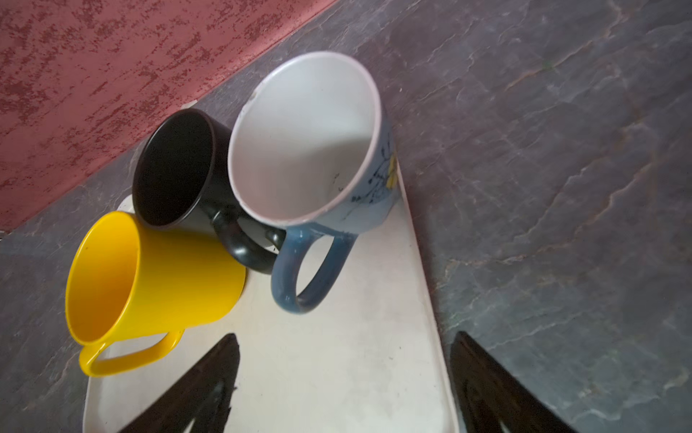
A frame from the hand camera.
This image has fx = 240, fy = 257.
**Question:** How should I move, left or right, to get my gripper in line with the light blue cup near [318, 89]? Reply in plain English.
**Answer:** The lateral correction needed for the light blue cup near [318, 89] is to the left.

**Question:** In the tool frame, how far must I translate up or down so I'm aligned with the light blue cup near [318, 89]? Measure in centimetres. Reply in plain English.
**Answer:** The TCP, moving up or down in the end effector's frame to center on the light blue cup near [318, 89], needs to go 8.3 cm up.

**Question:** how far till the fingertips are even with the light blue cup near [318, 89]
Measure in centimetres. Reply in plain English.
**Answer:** Only counting the approach direction, the light blue cup near [318, 89] is forward of the fingertip plane by 8.4 cm.

